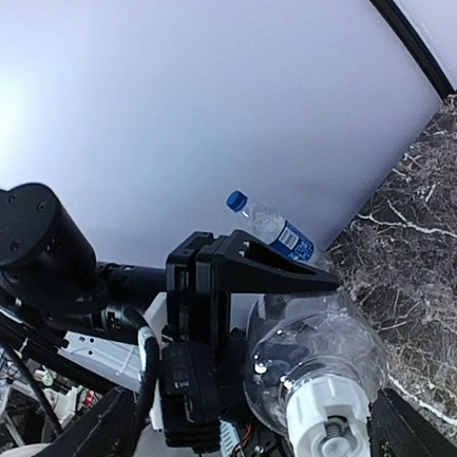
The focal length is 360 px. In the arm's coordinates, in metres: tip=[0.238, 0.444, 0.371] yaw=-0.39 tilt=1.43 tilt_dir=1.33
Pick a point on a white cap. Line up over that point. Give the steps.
White cap: at (328, 410)
Where the gripper would land: (312, 431)
Gap right in the image ~ 0.004 m
Gap up in the image ~ 0.008 m
Image right, in the arm's axes = (cos(yaw), sin(yaw)) = (cos(-0.39), sin(-0.39)) = (0.925, -0.380)
Image up, in the arm's axes = (-sin(yaw), cos(yaw)) = (0.380, 0.925)
Move = gap right * image right + gap up * image up = 0.004 * (0.925, -0.380) + 0.008 * (0.380, 0.925) = (0.007, 0.006) m
New position = tip + move = (0.238, 0.444) + (0.007, 0.006) = (0.245, 0.450) m
Length of the move = sqrt(0.007**2 + 0.006**2) = 0.009 m
Lined up already (within 0.02 m)? 0.009 < 0.02, so yes
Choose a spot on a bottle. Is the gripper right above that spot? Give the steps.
Bottle: at (317, 365)
Where the gripper would land: (312, 431)
Gap right in the image ~ -0.005 m
Gap up in the image ~ 0.035 m
Image right, in the arm's axes = (cos(yaw), sin(yaw)) = (cos(-0.39), sin(-0.39)) = (0.925, -0.380)
Image up, in the arm's axes = (-sin(yaw), cos(yaw)) = (0.380, 0.925)
Move = gap right * image right + gap up * image up = -0.005 * (0.925, -0.380) + 0.035 * (0.380, 0.925) = (0.009, 0.034) m
New position = tip + move = (0.238, 0.444) + (0.009, 0.034) = (0.247, 0.478) m
Length of the move = sqrt(0.009**2 + 0.034**2) = 0.035 m
Lined up (within 0.02 m)? 0.035 >= 0.02, so no
